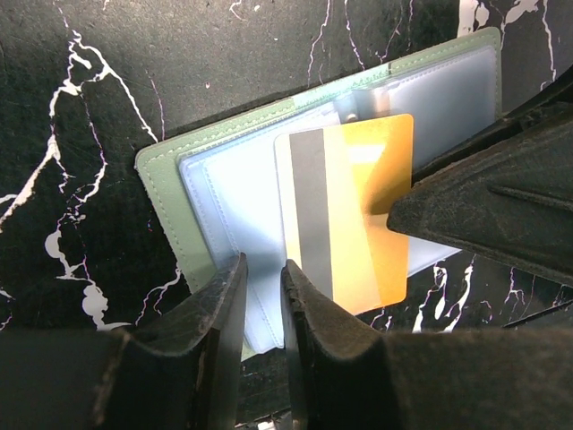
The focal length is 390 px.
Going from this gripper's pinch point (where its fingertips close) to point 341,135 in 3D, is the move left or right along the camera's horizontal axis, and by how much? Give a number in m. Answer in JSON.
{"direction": "right", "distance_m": 0.030}

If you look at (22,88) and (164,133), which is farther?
(164,133)

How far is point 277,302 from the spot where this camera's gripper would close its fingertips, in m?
0.025

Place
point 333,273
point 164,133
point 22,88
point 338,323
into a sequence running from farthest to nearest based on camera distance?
point 333,273
point 164,133
point 22,88
point 338,323

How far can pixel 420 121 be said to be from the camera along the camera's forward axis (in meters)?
0.160

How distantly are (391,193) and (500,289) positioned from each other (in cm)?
14.0

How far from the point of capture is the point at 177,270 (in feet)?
0.480

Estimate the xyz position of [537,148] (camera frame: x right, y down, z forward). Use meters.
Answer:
(0.077, -0.021, 0.122)

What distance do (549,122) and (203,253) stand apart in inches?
4.81

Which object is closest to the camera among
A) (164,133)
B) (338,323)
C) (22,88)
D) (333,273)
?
(338,323)

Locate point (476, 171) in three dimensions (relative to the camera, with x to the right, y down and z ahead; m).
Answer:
(0.062, -0.014, 0.130)

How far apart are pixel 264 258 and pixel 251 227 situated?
15mm

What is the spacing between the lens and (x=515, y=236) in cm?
13.4

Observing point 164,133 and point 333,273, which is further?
point 333,273

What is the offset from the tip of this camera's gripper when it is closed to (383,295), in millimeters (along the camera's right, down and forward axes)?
(54, 17, 28)

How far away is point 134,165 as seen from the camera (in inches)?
4.95

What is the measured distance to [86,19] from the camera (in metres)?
0.106

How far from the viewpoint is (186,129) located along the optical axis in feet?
0.424

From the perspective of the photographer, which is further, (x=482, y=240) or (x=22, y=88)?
(x=482, y=240)

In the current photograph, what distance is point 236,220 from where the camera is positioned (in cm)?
14.4

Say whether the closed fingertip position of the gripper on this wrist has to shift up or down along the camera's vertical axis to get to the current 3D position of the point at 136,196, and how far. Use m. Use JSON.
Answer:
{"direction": "up", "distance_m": 0.026}

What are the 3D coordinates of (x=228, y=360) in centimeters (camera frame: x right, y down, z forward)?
(-1.5, 3.7, 9.7)

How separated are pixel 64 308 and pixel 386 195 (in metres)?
0.128

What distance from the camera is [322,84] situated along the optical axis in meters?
0.145

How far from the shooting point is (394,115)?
15.4cm

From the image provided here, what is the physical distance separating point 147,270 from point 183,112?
0.059m

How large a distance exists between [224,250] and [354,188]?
0.183ft
